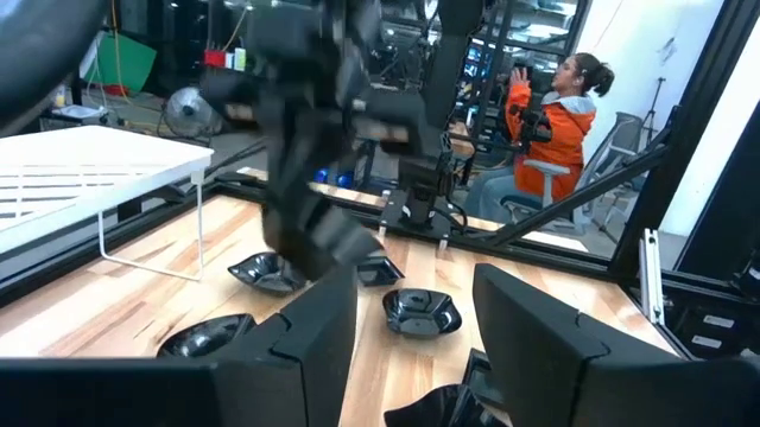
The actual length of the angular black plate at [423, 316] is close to 8.3 centimetres.
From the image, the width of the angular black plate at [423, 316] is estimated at 5.4 centimetres.
